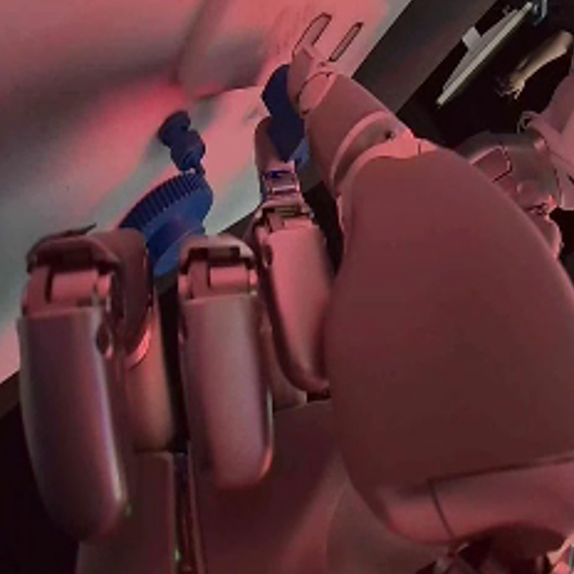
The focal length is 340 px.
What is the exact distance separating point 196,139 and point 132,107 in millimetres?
28

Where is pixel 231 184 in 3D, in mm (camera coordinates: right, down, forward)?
(-40, -57, 232)

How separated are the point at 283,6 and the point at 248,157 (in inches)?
4.72

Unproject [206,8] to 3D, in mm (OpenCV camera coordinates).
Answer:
(-27, -63, 83)

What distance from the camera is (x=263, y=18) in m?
0.095

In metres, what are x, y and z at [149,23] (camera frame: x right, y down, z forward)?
(-0.040, -0.054, 0.076)

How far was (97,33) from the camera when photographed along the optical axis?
0.066 meters

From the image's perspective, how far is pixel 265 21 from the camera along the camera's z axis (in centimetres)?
9.7

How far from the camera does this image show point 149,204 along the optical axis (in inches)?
5.94

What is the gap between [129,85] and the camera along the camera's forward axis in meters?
0.089

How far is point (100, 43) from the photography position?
69 mm

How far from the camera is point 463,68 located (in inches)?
48.14

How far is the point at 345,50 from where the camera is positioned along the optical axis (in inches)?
6.33

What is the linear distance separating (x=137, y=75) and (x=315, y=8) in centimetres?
7.0

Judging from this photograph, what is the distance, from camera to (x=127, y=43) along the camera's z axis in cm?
7.6
